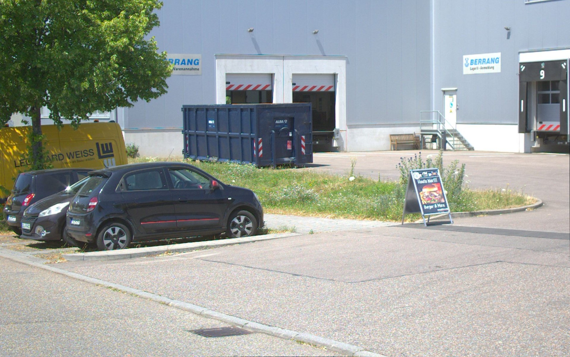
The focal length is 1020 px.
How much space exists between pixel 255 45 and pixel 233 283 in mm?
38854

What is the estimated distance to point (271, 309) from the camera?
10.8 meters

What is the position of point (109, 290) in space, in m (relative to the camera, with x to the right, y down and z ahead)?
(-2.28, 1.50, 13.36)

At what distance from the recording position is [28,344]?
916 centimetres

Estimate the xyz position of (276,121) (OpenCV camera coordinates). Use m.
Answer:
(-0.23, -1.99, 38.45)

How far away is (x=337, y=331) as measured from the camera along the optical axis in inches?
366

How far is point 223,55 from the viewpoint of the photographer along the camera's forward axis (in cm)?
5038

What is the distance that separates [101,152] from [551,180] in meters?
13.5

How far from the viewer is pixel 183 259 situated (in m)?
16.3

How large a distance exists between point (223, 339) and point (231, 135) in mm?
31387

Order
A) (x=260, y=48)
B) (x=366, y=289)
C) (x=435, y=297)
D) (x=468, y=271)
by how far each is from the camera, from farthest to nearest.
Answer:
(x=260, y=48)
(x=468, y=271)
(x=366, y=289)
(x=435, y=297)

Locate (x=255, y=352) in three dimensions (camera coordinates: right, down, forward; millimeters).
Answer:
(-239, 1504, 8663)

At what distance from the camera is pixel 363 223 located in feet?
67.7

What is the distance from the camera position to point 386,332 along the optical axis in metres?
9.08

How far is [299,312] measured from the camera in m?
10.6

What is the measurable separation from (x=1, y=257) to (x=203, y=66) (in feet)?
105

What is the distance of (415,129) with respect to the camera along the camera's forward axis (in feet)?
184

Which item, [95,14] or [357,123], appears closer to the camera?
[95,14]

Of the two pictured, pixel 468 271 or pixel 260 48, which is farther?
pixel 260 48

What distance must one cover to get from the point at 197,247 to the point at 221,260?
4.72 ft

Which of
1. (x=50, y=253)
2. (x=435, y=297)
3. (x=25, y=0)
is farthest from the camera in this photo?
(x=25, y=0)

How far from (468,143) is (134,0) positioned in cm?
3414

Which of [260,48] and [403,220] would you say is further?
[260,48]
